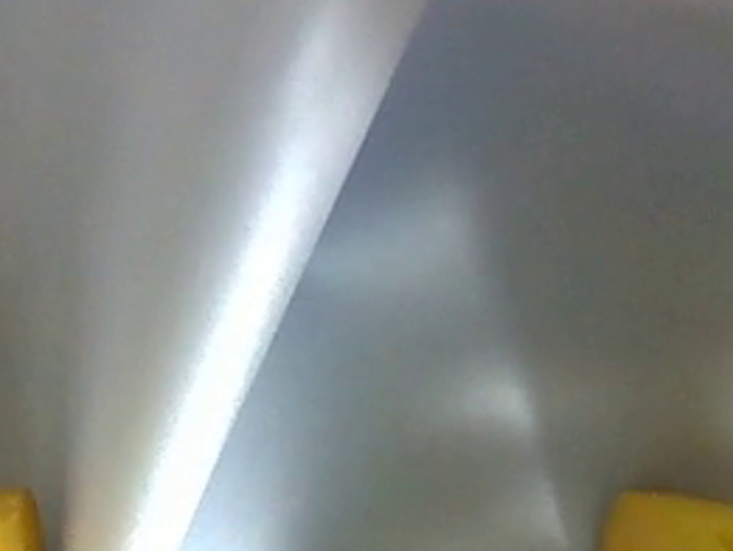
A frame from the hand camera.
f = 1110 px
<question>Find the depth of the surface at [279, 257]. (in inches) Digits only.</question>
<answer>3.5</answer>
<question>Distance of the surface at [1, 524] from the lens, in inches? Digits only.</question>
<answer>3.3</answer>
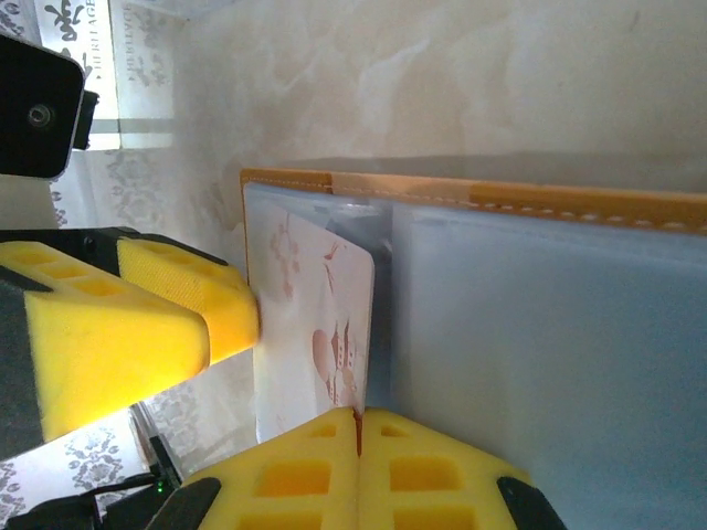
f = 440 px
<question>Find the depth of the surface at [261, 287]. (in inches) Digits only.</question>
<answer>5.5</answer>
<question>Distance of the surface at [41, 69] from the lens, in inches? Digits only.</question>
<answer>5.5</answer>
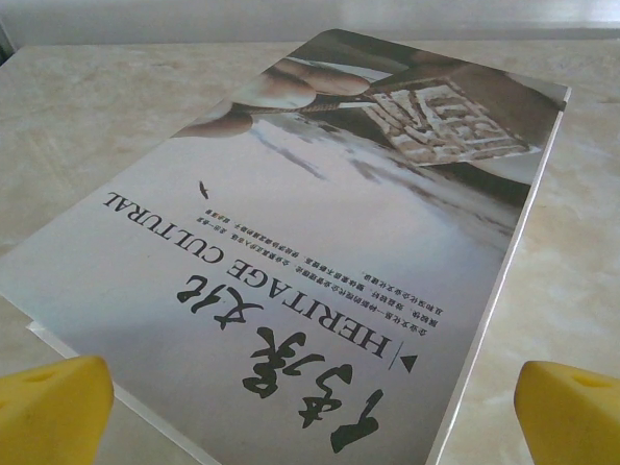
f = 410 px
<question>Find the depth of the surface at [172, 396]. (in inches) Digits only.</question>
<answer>4.8</answer>
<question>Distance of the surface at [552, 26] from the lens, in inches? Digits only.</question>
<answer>16.1</answer>
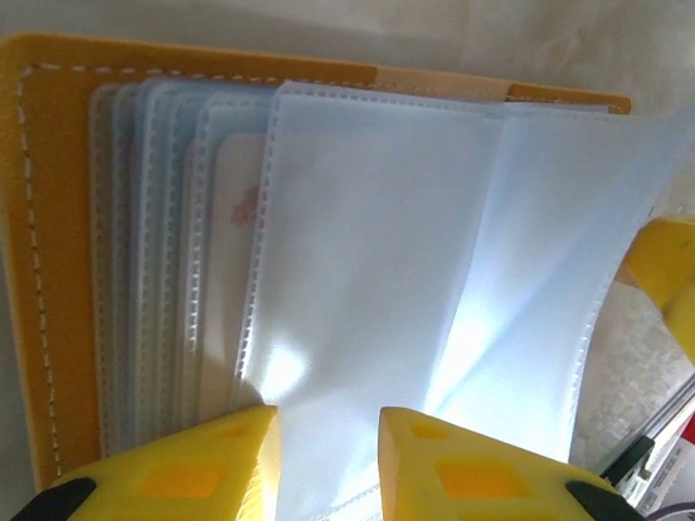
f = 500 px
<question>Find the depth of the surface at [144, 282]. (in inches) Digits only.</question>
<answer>2.8</answer>
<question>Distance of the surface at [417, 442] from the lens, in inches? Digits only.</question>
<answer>3.0</answer>
